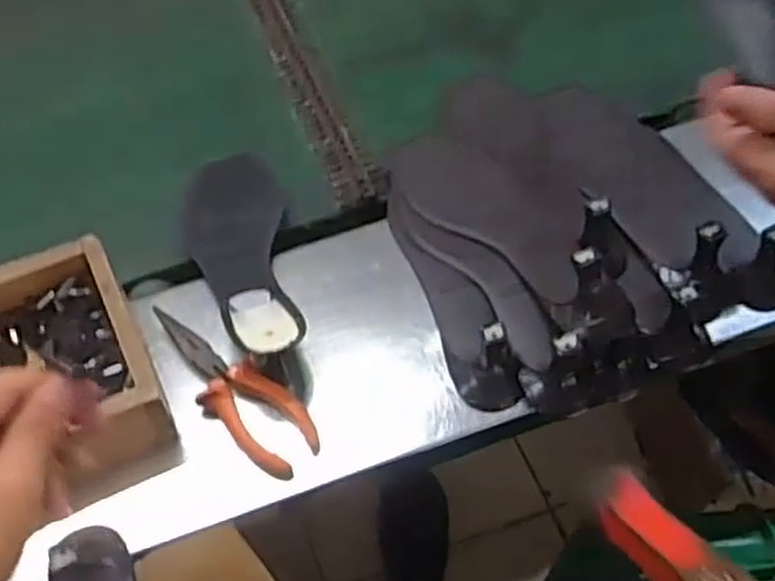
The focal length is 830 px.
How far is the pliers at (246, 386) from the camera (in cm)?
59.1
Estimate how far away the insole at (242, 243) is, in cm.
63.2
